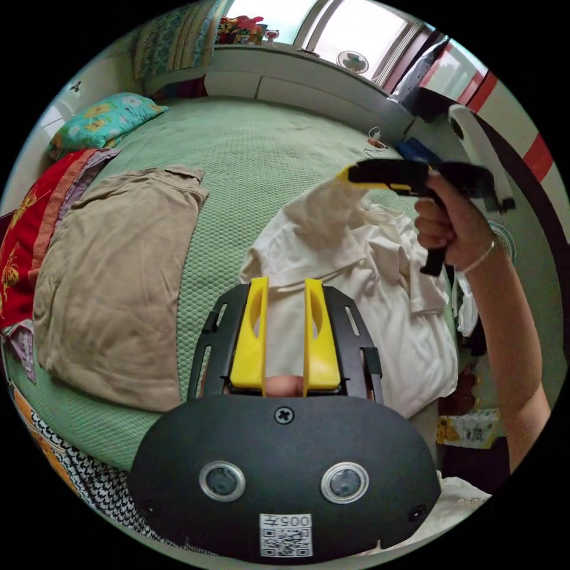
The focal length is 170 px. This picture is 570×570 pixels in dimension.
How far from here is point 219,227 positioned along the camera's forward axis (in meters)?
0.267

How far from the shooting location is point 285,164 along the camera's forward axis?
0.400 meters

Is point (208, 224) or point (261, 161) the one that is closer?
point (208, 224)

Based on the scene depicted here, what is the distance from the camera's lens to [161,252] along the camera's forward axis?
0.204m

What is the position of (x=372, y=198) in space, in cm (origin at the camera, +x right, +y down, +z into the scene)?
(27.4, -29.3, 46.0)

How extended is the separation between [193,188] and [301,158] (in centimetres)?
37.1

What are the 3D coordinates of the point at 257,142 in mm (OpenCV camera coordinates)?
(-104, -482, 422)

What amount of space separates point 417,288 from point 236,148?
2.043ft

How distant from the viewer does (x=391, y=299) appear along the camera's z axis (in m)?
0.323

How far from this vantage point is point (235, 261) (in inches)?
10.11

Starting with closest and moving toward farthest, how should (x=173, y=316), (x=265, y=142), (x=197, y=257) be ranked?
(x=173, y=316), (x=197, y=257), (x=265, y=142)

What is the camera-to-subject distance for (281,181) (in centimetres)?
35.8

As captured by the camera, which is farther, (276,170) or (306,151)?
(306,151)

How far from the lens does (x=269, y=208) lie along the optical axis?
1.037ft

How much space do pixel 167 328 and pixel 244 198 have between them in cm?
27.7

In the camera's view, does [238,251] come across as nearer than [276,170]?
Yes

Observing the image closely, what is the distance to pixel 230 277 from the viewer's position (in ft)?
0.805

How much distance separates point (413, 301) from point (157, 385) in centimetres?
51.1

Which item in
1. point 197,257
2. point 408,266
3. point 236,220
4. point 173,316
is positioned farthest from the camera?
point 408,266

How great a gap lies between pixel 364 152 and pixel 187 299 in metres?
1.110

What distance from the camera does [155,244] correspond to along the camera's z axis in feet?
0.658

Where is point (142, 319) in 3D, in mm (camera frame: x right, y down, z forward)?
(-193, 42, 168)

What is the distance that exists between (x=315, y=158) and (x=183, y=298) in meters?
0.586
